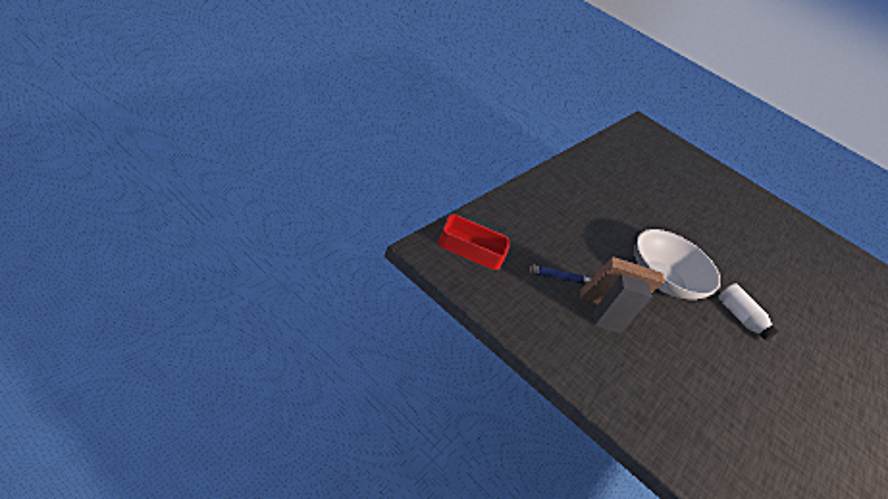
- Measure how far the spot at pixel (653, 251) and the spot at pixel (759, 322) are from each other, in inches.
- 9 inches
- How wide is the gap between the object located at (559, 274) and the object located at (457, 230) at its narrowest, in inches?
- 2 inches
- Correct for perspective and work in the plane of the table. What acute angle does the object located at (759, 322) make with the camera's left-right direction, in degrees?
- 63 degrees
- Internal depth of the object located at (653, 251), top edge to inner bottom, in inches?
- 2 inches
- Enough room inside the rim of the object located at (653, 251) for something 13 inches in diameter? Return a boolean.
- false
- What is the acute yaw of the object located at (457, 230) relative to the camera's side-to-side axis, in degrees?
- 16 degrees
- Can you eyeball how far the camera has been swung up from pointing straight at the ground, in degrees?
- 50 degrees
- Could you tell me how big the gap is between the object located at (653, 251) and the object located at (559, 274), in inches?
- 4 inches
